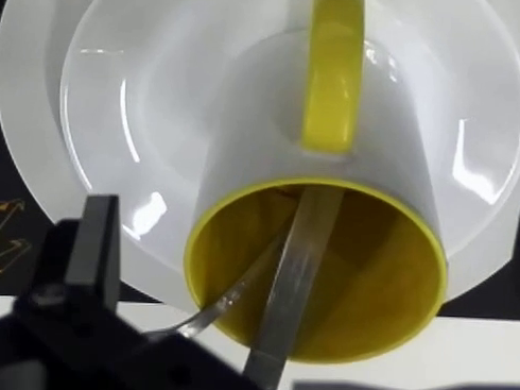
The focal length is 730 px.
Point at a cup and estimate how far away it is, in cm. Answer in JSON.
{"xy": [312, 123], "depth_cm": 20.9}
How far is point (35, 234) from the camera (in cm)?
40.6
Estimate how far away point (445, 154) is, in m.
0.296
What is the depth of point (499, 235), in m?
0.309
